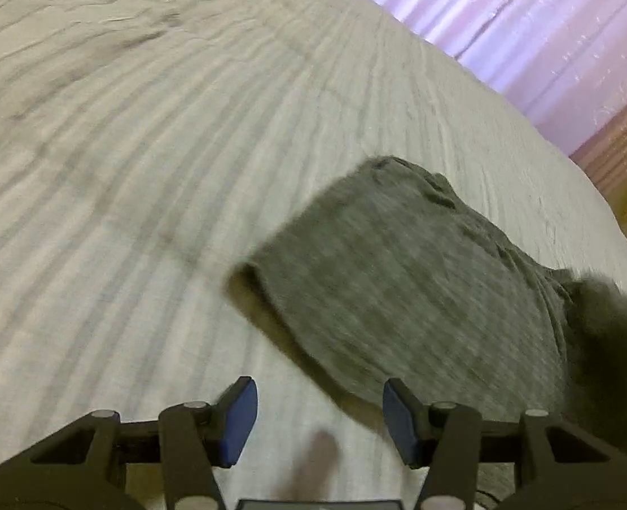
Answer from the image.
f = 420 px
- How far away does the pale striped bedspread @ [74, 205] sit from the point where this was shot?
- Looks like 6.7 inches.
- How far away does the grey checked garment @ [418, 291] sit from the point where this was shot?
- Looks like 10.3 inches.
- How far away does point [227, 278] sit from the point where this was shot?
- Looks like 7.7 inches.
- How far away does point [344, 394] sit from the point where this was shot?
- Looks like 7.5 inches.
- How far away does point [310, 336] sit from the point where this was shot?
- Looks like 7.6 inches.
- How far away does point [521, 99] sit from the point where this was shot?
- Looks like 68.4 inches.
